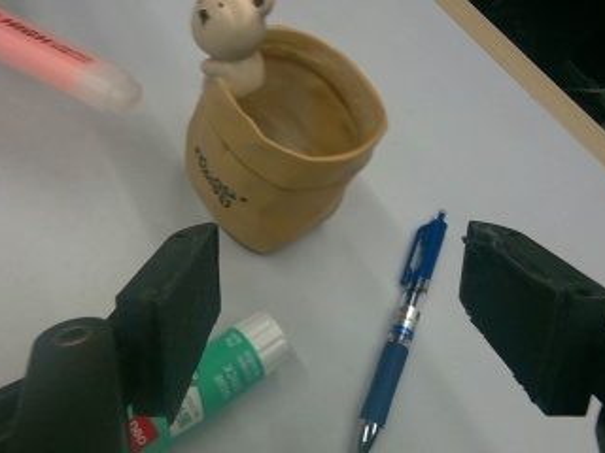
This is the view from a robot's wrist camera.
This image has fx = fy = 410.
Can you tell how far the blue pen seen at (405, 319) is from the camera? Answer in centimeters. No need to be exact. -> 20 centimeters
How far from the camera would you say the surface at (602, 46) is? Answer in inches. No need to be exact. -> 53 inches
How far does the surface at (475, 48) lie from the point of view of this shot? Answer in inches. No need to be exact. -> 15 inches
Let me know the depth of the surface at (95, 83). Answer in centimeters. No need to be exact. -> 16 centimeters
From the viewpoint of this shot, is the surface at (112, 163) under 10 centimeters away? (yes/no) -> no
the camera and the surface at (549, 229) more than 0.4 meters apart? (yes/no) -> no
